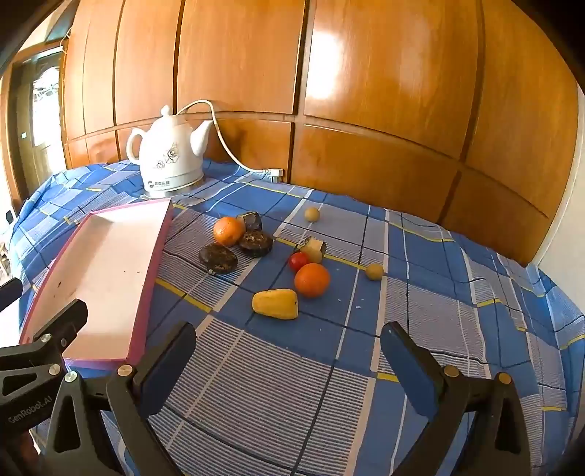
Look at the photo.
the yellow fruit at [273, 303] width (real): 3 cm
the yellow fruit at [273, 303] / the blue checked cloth at [303, 395] distance: 10 cm
the red tomato at [297, 260] z-depth: 28 cm
closer: the pink-edged box at [106, 265] or the blue checked cloth at [303, 395]: The blue checked cloth
